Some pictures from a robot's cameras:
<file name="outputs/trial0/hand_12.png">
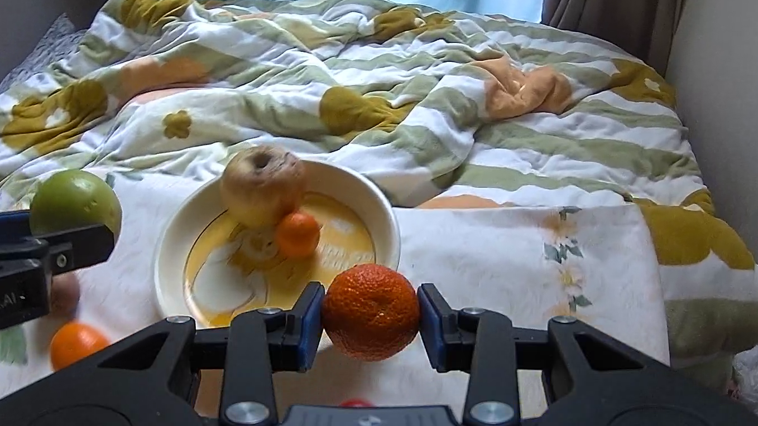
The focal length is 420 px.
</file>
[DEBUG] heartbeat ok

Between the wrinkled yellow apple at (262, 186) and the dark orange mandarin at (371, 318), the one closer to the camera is the dark orange mandarin.
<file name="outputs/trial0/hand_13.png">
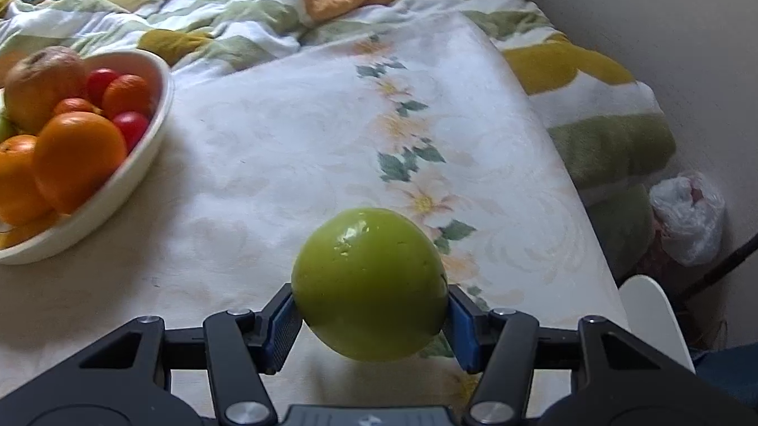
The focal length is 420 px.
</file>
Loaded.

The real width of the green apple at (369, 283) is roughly 2 inches.
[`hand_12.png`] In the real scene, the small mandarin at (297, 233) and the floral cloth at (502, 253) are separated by 7 inches, point to point.
